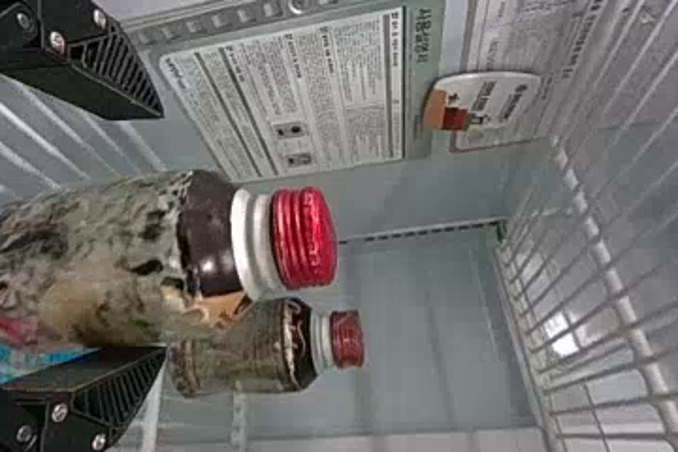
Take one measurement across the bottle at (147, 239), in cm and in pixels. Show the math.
True size ≈ 5.9 cm
Edges: (141, 177), (159, 342)
Apparent size = √((159 − 141)² + (342 − 177)²) = 166 px
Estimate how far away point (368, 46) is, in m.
0.230
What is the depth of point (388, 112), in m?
0.277
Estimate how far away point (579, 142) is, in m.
0.245
